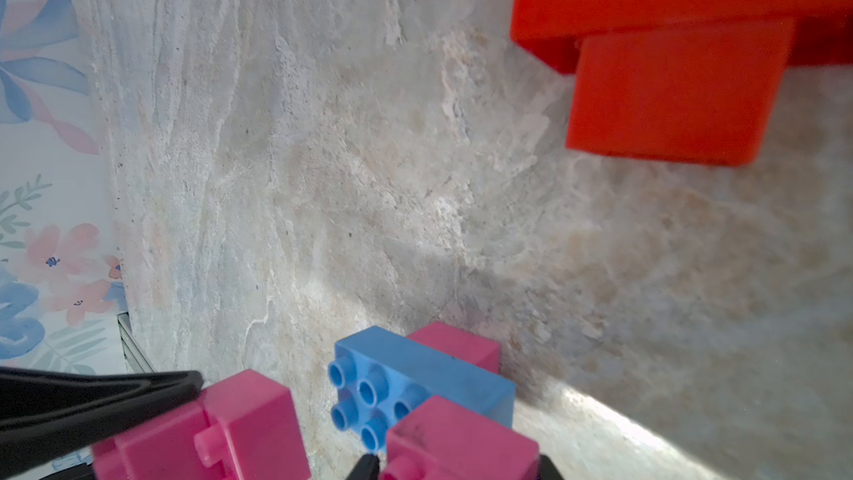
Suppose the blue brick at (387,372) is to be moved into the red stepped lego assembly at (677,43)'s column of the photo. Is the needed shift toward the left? no
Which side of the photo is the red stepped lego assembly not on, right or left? left
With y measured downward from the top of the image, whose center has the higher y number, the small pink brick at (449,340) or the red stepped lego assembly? the small pink brick
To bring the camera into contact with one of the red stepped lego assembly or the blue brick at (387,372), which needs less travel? the red stepped lego assembly
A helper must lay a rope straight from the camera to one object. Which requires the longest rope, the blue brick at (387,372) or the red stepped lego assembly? the blue brick
